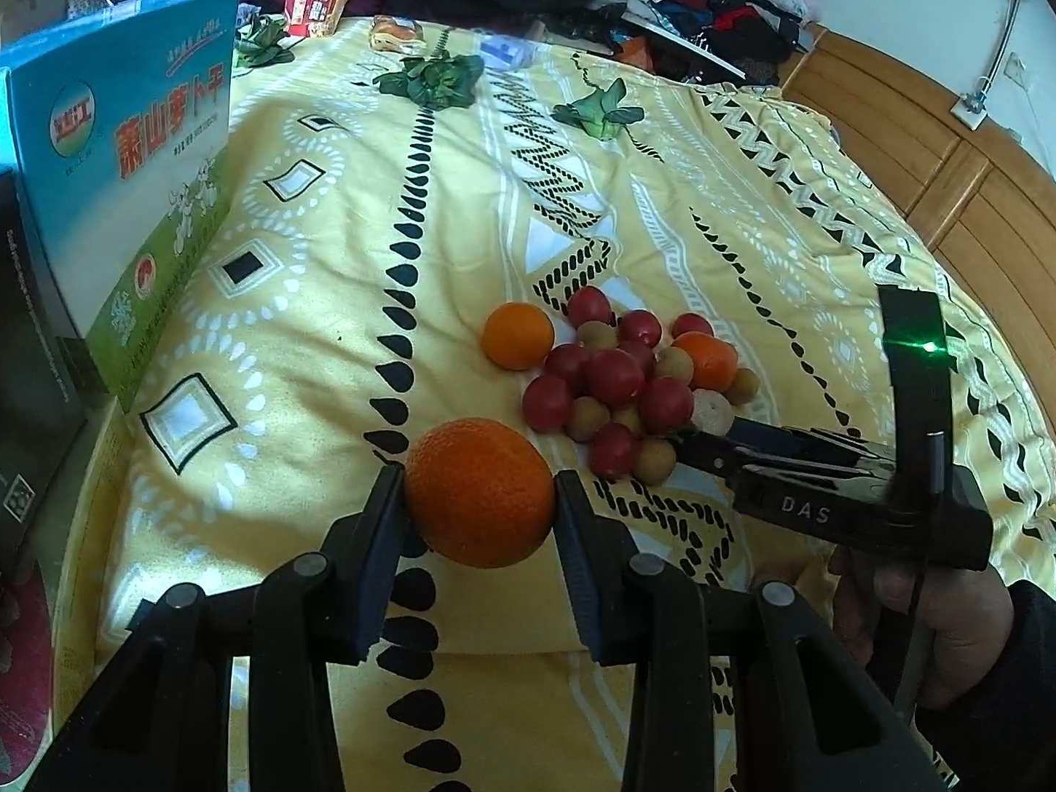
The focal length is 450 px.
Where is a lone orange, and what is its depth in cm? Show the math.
Pixel: (517, 336)
Opposite edges: (486, 320), (548, 354)
Size in pixels = sqrt((548 - 486)^2 + (354 - 320)^2) = 71 px
Physical size: about 3.7 cm
Distance from the camera = focal length * physical size / size in pixels = 450 * 3.7 / 71 = 23.5 cm
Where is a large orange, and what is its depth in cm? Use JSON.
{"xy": [479, 493], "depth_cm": 10.0}
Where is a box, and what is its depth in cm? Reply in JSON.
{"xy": [144, 175], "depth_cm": 13.4}
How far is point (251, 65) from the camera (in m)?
0.46
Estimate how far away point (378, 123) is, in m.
0.36
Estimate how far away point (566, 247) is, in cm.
29.6
